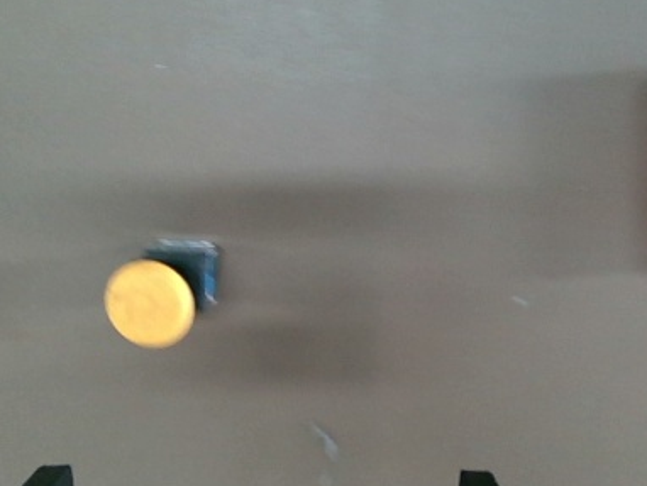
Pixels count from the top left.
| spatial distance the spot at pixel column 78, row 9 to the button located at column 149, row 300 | 0.165 metres |
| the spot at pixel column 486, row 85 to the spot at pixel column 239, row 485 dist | 0.277 metres |
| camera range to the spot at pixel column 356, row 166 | 0.364 metres |
